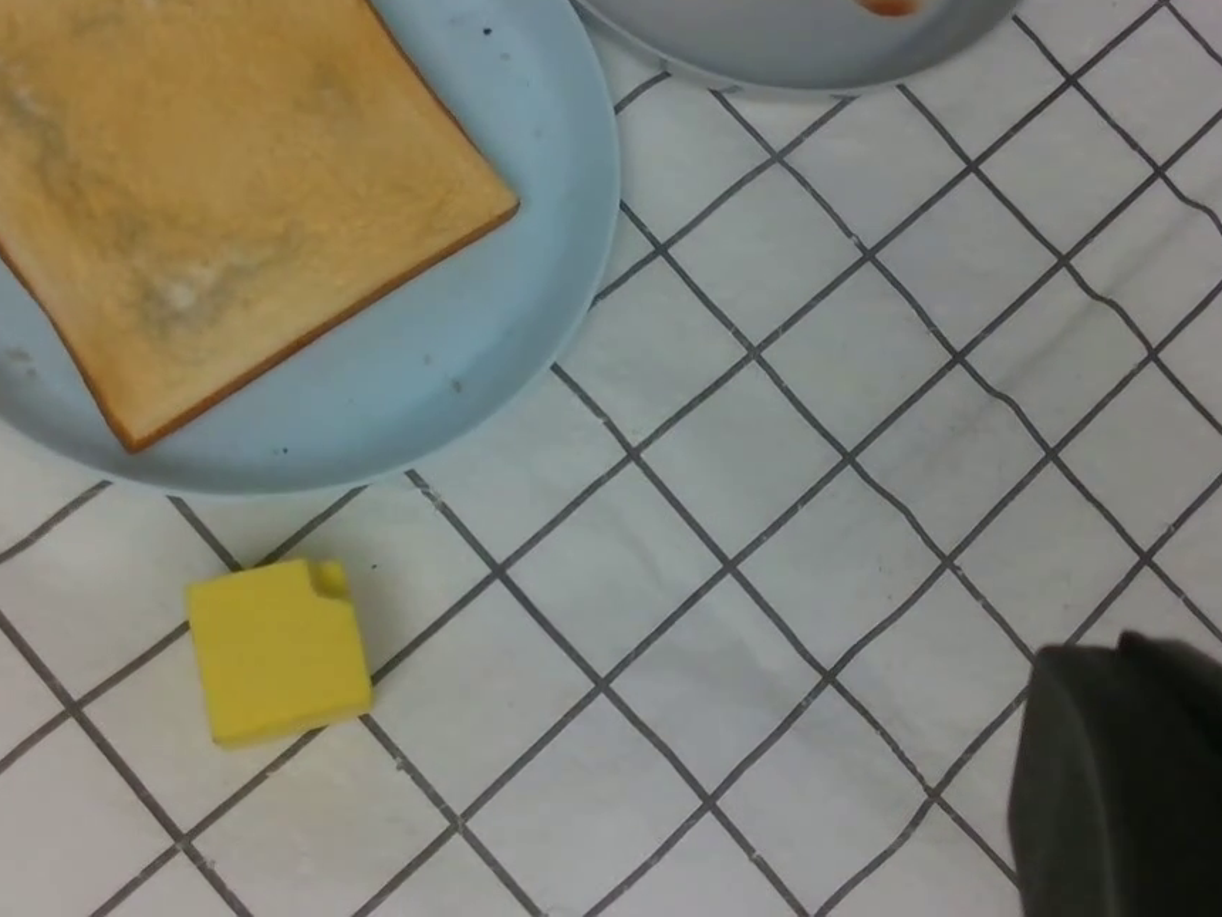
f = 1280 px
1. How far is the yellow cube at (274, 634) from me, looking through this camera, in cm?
approximately 28.6 cm
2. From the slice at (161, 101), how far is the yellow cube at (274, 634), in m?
approximately 0.136 m
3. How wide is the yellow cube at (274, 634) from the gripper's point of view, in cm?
approximately 3.5 cm
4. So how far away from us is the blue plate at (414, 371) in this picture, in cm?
approximately 34.1 cm
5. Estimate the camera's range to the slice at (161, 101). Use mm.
approximately 320 mm
